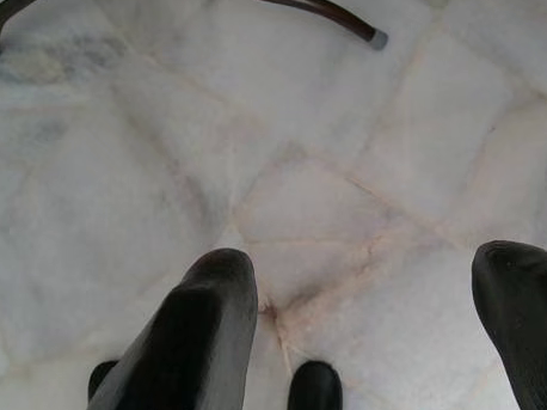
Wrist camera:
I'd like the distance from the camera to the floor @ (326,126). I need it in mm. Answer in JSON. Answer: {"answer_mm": 710}
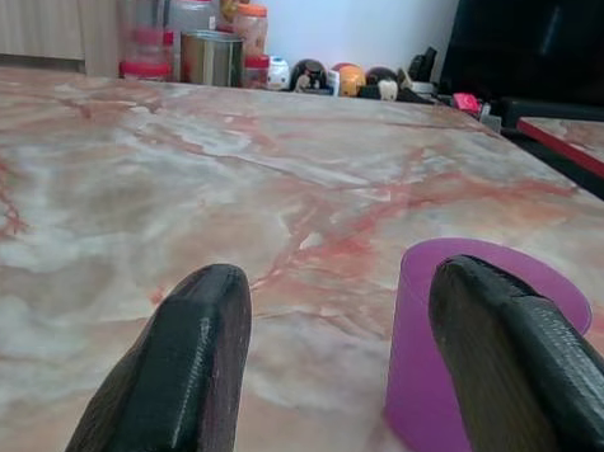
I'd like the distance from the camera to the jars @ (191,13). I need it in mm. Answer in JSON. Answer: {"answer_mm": 1305}
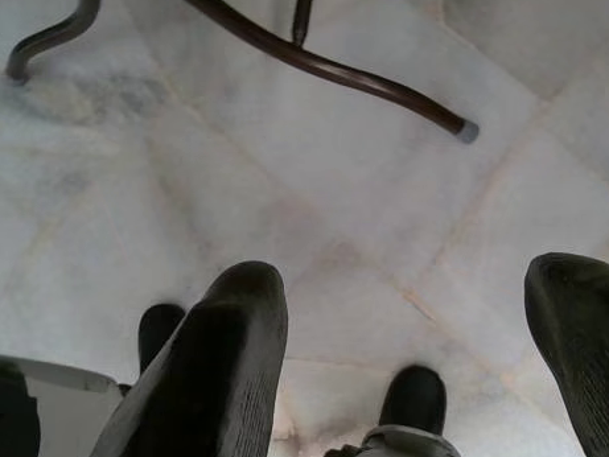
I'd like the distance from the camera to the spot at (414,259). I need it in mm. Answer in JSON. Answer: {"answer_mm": 638}
